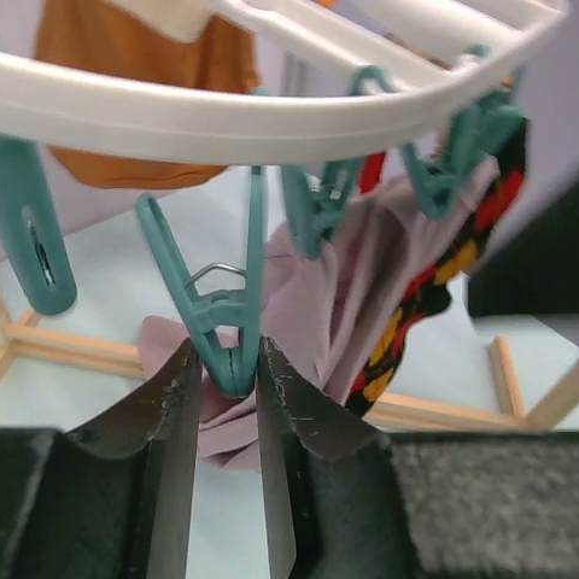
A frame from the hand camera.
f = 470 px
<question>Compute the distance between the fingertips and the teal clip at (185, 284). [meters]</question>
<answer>The teal clip at (185, 284) is 0.035m away.</answer>
